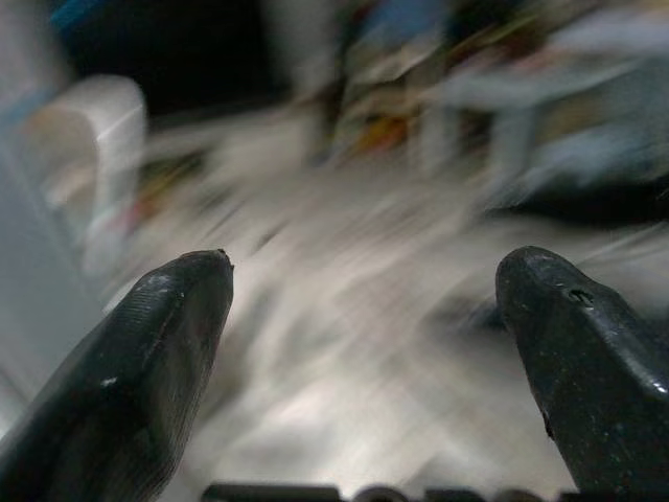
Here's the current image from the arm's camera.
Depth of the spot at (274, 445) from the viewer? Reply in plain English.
The spot at (274, 445) sits 91.0 centimeters from the camera.
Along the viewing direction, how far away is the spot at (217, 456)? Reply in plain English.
The camera's distance to the spot at (217, 456) comes out to 90.1 centimeters.
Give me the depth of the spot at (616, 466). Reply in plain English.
The spot at (616, 466) has a depth from the camera of 6.4 centimeters.
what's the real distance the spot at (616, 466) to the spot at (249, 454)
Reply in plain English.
The estimated distance from the spot at (249, 454) to the spot at (616, 466) is 95.4 centimeters.
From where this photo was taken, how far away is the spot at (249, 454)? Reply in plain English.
Looking through the camera, the spot at (249, 454) is about 89.9 centimeters away.
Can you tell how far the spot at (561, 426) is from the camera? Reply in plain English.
Relative to the camera, the spot at (561, 426) sits at a depth of 7.5 centimeters.
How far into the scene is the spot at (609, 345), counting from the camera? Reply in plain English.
From the lens, the spot at (609, 345) is about 6.4 centimeters away.
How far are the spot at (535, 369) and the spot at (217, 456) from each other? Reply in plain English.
The actual distance between the spot at (535, 369) and the spot at (217, 456) is close to 96.4 centimeters.
